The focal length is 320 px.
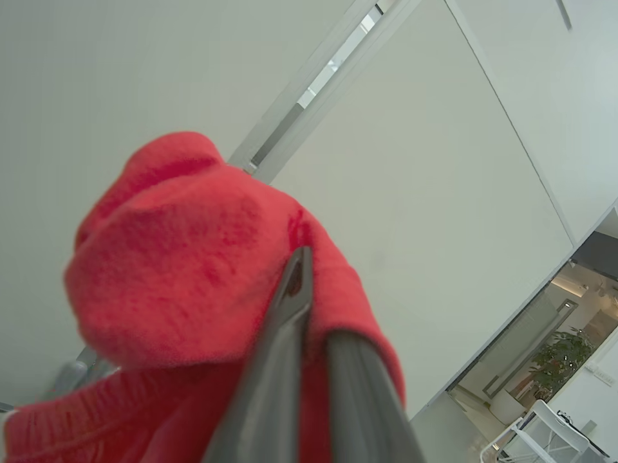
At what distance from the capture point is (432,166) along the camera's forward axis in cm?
73.4

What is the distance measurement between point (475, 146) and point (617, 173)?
67.8cm

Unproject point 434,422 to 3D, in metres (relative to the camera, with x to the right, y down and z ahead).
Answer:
(1.062, 1.618, 2.649)

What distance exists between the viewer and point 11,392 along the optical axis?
0.599 m

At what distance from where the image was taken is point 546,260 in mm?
1033

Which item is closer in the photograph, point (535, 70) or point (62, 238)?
point (62, 238)

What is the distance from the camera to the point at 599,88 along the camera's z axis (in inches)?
33.12

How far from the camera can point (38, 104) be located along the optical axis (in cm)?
44.6

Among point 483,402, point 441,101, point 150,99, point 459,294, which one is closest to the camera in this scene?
point 150,99

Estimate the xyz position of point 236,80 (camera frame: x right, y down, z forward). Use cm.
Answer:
(-12.2, -25.6, 52.6)

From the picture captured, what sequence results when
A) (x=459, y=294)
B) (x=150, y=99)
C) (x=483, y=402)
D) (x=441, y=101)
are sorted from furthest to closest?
(x=483, y=402)
(x=459, y=294)
(x=441, y=101)
(x=150, y=99)

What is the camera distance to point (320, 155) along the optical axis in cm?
62.9

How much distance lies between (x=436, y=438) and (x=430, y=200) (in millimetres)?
2486

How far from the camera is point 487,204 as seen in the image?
0.842m

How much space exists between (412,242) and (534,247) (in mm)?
476

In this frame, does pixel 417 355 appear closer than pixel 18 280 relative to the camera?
No

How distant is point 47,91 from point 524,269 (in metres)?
1.261

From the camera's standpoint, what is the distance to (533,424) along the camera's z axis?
2503 millimetres

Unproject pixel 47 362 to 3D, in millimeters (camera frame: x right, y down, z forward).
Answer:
(-526, 265, 606)

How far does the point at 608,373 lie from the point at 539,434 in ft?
2.503

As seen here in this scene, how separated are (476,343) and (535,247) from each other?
1.204ft

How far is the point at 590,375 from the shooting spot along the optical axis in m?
2.599

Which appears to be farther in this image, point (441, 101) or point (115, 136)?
point (441, 101)
